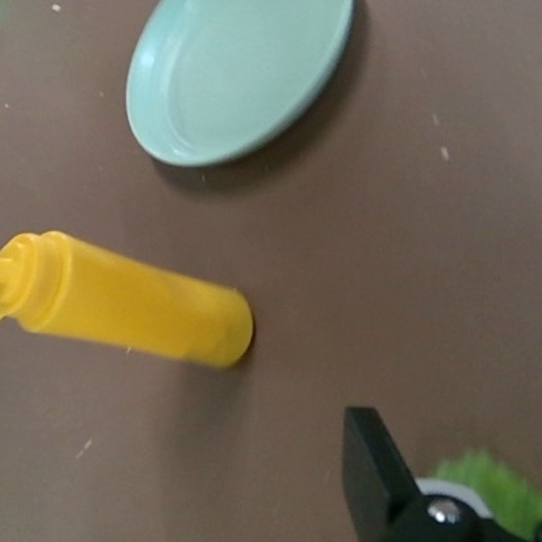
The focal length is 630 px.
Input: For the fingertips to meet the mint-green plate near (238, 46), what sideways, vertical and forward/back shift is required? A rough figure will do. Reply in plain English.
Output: Go 3 cm right, 13 cm up and 32 cm forward.
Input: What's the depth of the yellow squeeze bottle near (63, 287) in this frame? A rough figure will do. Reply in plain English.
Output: That's 26 cm.
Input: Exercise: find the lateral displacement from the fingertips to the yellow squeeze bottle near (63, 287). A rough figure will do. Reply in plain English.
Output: I'd say 5 cm left.
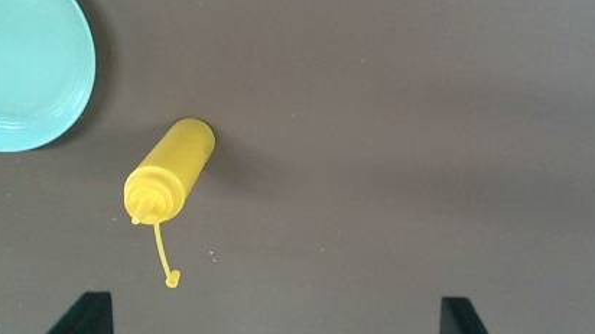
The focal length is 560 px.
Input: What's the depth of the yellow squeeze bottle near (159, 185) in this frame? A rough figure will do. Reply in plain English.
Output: That's 42 cm.
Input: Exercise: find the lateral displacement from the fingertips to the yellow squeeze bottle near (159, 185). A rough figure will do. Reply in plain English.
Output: I'd say 11 cm left.
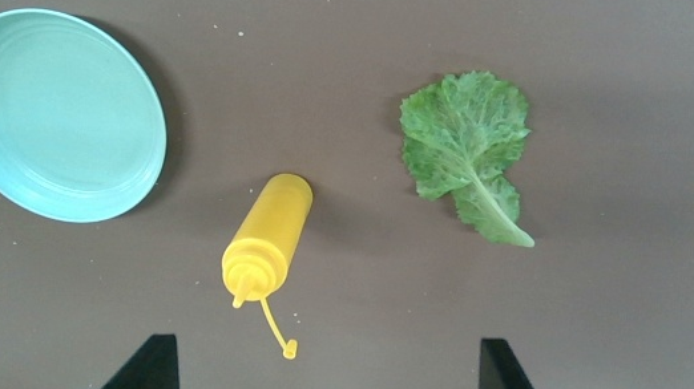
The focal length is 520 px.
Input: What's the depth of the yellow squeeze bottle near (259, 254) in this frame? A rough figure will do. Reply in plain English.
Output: That's 36 cm.
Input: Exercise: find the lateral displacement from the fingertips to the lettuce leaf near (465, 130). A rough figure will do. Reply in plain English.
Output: I'd say 10 cm right.
